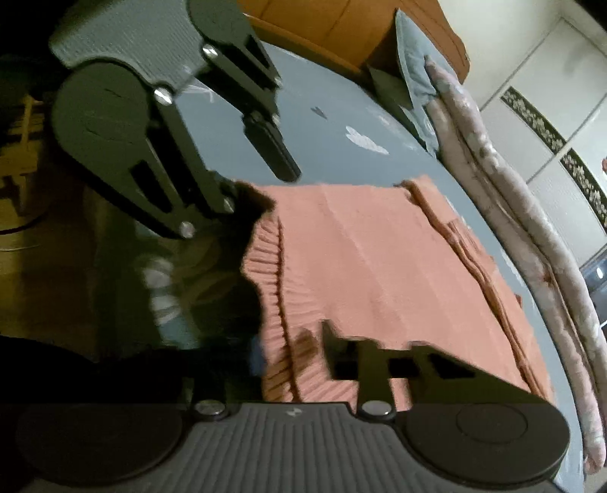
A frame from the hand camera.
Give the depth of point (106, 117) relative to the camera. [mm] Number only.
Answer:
73
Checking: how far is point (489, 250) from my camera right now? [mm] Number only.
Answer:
562
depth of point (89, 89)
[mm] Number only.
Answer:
65
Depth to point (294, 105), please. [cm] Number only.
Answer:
41.4
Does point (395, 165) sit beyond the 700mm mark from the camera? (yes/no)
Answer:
No.
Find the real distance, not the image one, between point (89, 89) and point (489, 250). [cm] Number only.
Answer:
73.2
